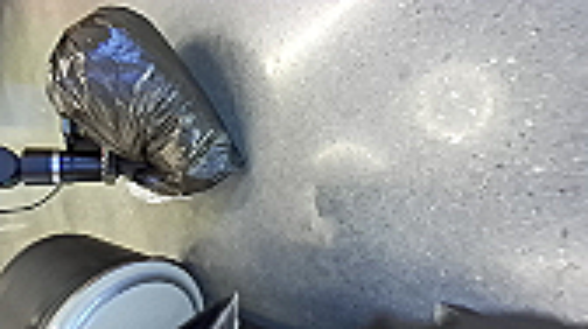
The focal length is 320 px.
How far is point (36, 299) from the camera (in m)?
0.38
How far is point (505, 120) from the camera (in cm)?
30.9
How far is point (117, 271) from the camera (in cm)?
38.9
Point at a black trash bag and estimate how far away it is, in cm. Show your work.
Pixel: (124, 89)
Edges: (73, 24), (197, 189)
Size in the image = sqrt((197 - 73)^2 + (189 - 24)^2) = 206 px
Physical size ≈ 29.3 cm
Distance = focal length * physical size / size in the image = 320 * 29.3 / 206 = 45.5 cm
